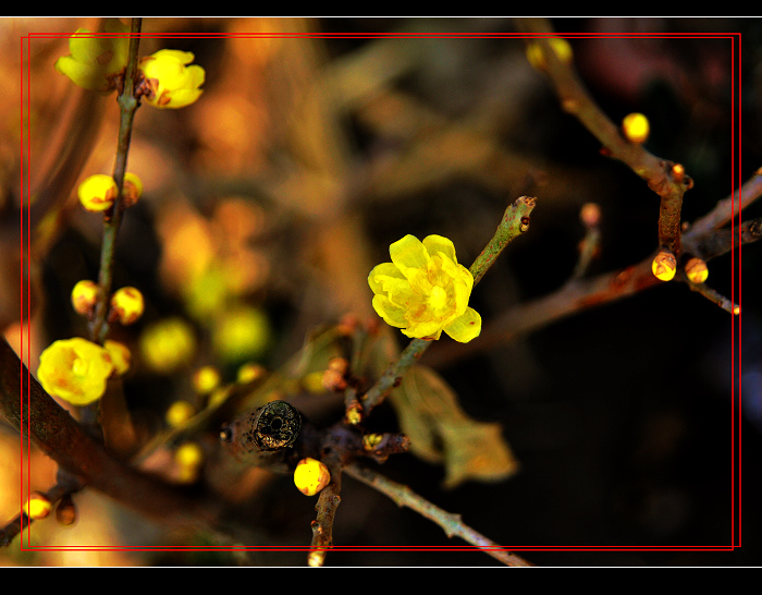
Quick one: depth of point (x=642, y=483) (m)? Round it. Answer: 0.30 metres
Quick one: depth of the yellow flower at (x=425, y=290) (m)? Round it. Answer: 0.17 metres
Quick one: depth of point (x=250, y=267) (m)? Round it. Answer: 0.34 metres
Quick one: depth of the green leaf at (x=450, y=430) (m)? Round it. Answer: 0.23 metres
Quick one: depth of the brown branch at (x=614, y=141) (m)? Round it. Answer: 0.20 metres
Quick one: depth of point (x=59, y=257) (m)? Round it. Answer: 0.32 metres
